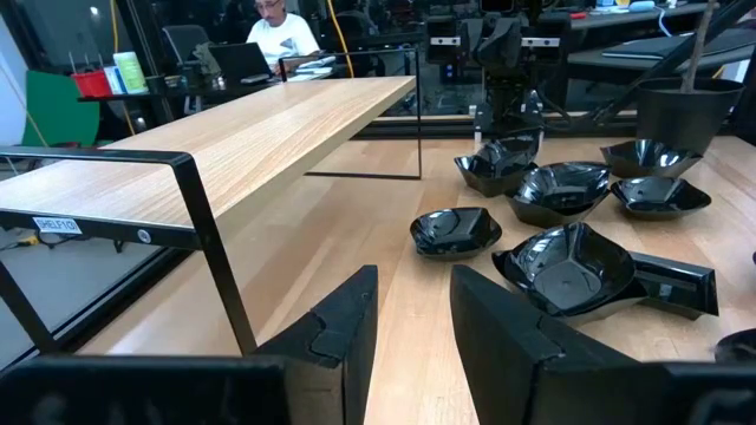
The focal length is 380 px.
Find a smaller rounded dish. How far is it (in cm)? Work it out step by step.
Pixel: (453, 231)
Edges: (413, 239), (500, 228)
Size in the image = √((500 - 413)² + (239 - 228)²) = 88 px
Physical size ≈ 8.8 cm
Depth = focal length × physical size / size in the image = 380 × 8.8 / 88 = 38.0 cm
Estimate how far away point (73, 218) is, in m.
0.194
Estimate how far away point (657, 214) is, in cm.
38.7
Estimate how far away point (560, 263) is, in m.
0.306
